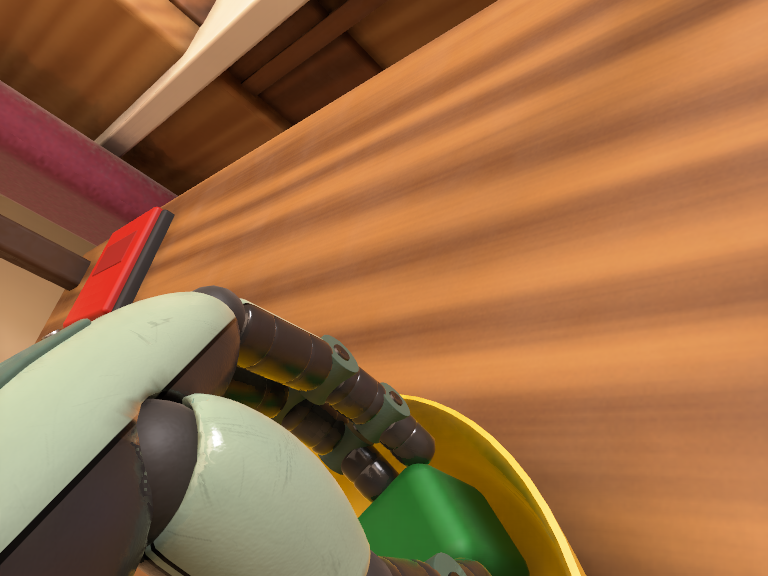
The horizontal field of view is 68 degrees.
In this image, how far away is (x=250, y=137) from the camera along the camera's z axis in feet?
3.182

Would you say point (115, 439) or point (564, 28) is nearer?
point (115, 439)

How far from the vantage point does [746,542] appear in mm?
147

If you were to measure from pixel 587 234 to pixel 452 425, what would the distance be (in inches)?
4.37

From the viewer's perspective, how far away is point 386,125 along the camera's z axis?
403 millimetres

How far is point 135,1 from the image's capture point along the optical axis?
31.31 inches

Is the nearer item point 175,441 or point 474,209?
point 175,441

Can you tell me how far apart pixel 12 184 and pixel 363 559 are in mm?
1075

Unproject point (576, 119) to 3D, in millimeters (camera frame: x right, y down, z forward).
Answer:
(91, -80, 270)

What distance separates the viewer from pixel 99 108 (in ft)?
3.257

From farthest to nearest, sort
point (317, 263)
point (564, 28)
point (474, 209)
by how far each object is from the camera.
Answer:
1. point (317, 263)
2. point (564, 28)
3. point (474, 209)

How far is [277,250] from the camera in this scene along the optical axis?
1.395ft

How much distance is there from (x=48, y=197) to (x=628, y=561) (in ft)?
3.408

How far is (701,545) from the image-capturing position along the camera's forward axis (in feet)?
0.504

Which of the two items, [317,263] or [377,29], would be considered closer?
[317,263]

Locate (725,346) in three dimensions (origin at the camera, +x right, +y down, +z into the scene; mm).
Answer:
(104, 18, 174)

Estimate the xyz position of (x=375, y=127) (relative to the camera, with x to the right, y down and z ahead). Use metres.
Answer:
(-0.006, -0.116, 0.414)

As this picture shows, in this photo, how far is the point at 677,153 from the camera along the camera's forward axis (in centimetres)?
22.1

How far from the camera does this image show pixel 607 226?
0.227m

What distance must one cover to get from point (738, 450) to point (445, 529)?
0.287 feet

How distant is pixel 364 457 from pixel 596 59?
0.753 feet

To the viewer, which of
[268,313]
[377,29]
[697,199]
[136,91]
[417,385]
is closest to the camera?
[268,313]

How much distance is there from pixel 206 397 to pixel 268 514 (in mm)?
18
